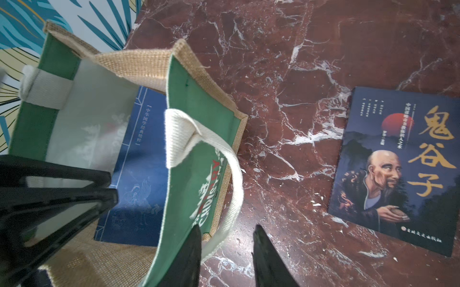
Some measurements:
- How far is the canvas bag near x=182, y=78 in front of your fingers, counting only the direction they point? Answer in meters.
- 0.079 m.
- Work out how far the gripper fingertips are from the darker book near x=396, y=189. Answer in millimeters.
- 303 mm.
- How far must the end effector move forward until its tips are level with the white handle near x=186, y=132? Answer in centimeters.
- 4.9 cm.
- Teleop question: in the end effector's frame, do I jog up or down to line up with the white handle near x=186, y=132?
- Up.
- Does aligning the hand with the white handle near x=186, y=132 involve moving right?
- No.
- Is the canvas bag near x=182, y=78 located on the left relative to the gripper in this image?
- Yes.
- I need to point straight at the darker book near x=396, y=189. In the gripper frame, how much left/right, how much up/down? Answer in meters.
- Right 0.261 m / down 0.085 m.
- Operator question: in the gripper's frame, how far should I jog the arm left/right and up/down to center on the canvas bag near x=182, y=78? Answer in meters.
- Left 0.037 m / up 0.071 m.
